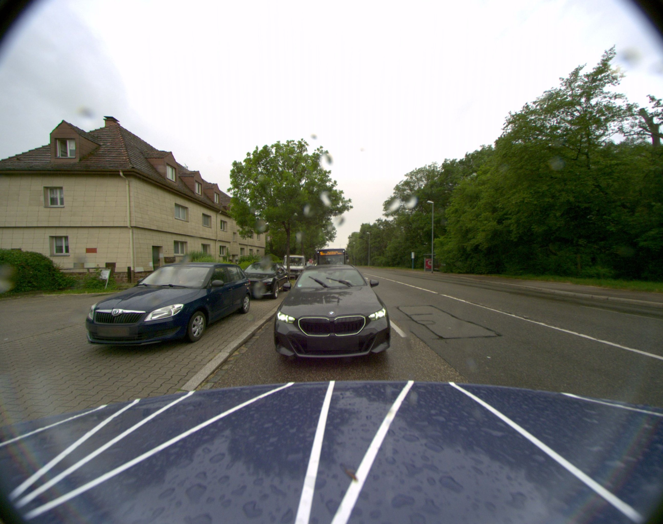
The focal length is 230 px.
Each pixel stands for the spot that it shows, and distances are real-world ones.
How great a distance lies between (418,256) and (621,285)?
41.4 meters

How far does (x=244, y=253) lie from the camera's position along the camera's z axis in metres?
31.3

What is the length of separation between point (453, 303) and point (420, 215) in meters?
36.6

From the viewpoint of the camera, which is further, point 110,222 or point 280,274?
point 110,222

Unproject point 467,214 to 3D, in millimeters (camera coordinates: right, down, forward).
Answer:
(14244, -5254, 24522)

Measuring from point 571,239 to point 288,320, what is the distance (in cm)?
2145

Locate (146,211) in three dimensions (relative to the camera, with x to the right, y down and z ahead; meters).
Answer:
(-10.95, -3.09, 13.68)

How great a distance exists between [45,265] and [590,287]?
94.1 feet

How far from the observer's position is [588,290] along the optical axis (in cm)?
1264

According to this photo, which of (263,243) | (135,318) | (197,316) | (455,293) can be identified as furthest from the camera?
(263,243)

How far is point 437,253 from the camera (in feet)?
130

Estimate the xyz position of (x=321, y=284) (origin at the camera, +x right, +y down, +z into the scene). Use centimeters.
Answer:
(-34, 57, 685)

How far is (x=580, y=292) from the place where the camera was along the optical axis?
12122 mm

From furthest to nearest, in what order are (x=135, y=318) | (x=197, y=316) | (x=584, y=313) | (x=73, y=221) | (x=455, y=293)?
(x=73, y=221), (x=455, y=293), (x=584, y=313), (x=197, y=316), (x=135, y=318)

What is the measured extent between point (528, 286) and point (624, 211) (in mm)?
5810

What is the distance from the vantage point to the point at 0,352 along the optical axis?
406cm

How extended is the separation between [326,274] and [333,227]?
3683 centimetres

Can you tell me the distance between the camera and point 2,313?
739cm

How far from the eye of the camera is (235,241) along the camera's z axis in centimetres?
2776

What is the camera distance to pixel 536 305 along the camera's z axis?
8.31 m

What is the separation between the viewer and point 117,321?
350cm

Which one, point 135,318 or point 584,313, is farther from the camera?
point 584,313

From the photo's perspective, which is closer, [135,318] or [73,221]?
[135,318]
